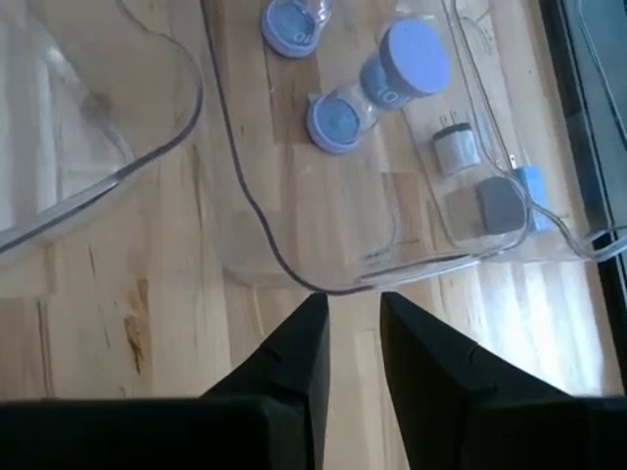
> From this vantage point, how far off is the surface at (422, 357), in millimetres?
~74 millimetres
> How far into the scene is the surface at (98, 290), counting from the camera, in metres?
~0.229 metres
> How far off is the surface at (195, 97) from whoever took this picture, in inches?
~10.8 inches
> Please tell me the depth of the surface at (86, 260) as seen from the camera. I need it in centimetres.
~22.9 centimetres
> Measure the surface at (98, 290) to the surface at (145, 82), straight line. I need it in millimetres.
~129 millimetres
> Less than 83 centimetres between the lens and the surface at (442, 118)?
Yes
